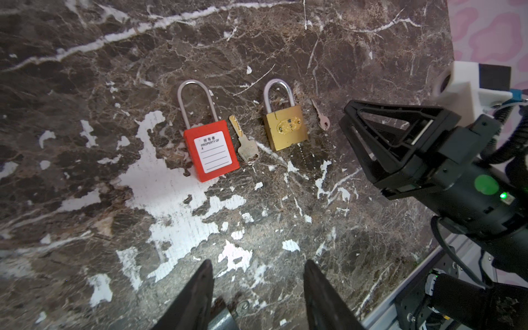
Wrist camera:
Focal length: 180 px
**The gripper must shift which way to line up with the large key seen at 244,139, left or right?**
left

**Exercise: find the lateral displacement from the fingertips to the brass padlock seen at 286,129. (Unit: cm) Positive means right.**
3.5

**I need to point straight at the red padlock seen at 211,151. How much left/right, how much up/down, in cm? Use signs: + is right and down.**
-3.9, -2.3

